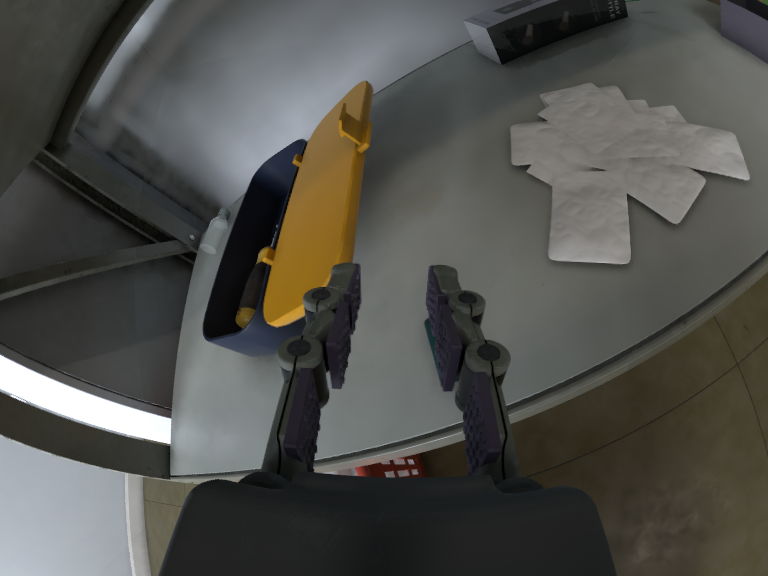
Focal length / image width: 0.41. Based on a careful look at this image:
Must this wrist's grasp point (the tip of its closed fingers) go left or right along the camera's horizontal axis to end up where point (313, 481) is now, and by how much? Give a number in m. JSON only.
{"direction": "left", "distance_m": 0.017}

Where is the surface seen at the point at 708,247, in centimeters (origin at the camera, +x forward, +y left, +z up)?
(13.0, -21.5, 2.7)

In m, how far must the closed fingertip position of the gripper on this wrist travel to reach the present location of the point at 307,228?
0.117

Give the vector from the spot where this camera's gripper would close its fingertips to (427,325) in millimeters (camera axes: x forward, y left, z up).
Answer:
(73, -25, -18)

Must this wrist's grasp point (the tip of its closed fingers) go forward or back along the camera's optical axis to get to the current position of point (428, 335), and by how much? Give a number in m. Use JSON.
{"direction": "forward", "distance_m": 0.070}

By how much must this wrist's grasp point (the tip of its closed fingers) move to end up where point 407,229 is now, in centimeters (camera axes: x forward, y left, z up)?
(14.0, -1.7, 6.0)

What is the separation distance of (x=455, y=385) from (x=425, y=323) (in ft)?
0.157

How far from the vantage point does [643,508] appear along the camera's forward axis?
11.31 inches

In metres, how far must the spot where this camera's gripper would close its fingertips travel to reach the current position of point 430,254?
0.124

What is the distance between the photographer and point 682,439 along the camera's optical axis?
11.76 inches

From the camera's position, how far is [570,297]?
0.178m

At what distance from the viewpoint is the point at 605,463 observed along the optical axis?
361 mm

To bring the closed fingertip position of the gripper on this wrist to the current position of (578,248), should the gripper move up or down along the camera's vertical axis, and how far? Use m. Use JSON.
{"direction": "up", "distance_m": 0.033}

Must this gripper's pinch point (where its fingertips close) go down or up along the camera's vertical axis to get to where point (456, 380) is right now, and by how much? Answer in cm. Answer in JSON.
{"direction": "down", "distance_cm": 5.0}

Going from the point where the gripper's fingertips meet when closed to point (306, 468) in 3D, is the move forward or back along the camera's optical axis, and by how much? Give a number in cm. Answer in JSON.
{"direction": "back", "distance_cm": 6.7}

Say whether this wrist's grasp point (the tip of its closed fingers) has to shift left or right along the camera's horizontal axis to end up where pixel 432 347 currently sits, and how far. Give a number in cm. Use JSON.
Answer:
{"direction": "right", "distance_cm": 2.7}

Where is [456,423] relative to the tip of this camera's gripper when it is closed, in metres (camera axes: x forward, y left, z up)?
(0.045, -0.042, -0.079)

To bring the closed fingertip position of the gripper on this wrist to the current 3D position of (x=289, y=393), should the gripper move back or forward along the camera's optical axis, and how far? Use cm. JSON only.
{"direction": "back", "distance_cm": 5.9}
